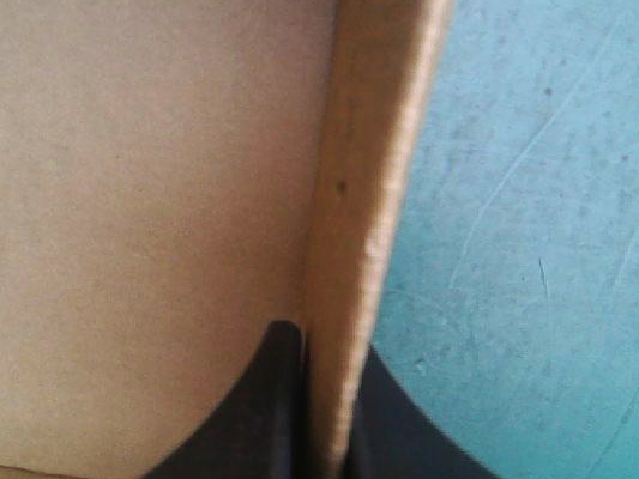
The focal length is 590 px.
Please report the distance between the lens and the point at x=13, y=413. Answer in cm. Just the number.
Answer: 18.2
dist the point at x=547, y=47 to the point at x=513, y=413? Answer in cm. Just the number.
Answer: 11.4
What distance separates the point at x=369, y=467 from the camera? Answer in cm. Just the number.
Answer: 7.2
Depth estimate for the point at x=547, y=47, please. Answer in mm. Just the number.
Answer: 174
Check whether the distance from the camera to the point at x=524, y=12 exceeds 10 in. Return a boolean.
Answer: false
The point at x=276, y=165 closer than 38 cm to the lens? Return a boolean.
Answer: true
